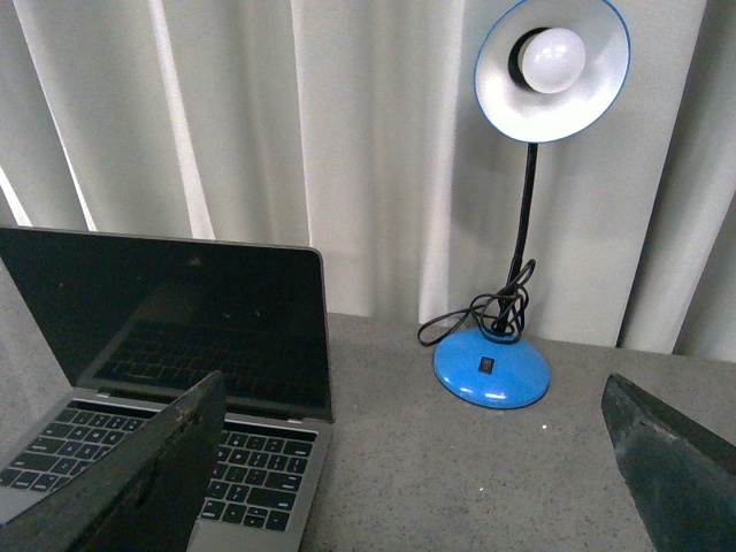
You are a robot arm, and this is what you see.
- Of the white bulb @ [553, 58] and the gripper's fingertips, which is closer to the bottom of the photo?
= the gripper's fingertips
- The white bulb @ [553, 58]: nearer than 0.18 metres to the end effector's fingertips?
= no
